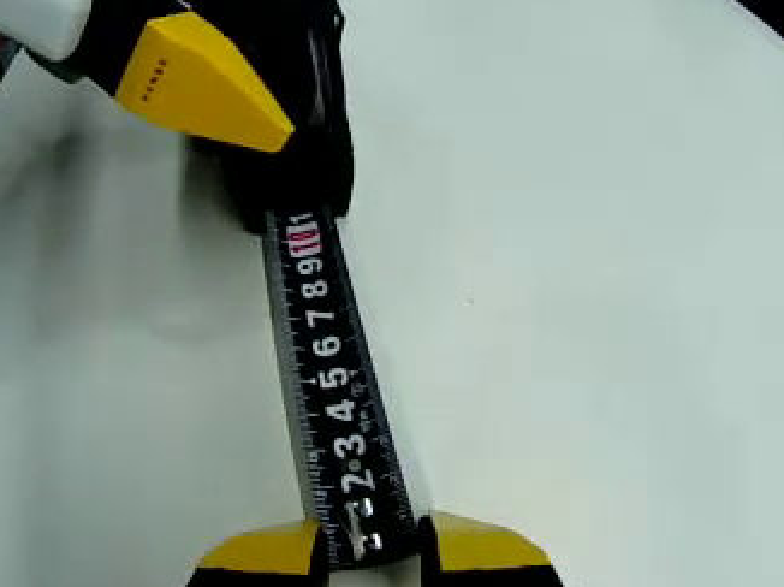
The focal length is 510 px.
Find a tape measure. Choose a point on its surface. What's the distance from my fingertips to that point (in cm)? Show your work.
Where the fingertips would meet: at (371, 513), depth ≈ 12.5 cm
Tape measure: at (352, 477), depth ≈ 11.7 cm
Forward = object depth - fingertip depth = 11.7 - 12.5 = -0.8 cm
Right of the fingertips ≈ -0.5 cm
Down from the fingertips ≈ -1.4 cm
Total distance = √(forward² + right² + down²) = √((-0.8)² + (-0.5)² + (-1.4)²) = 1.7 cm
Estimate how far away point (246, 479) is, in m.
0.14
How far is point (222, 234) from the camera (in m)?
0.18
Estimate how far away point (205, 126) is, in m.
0.13
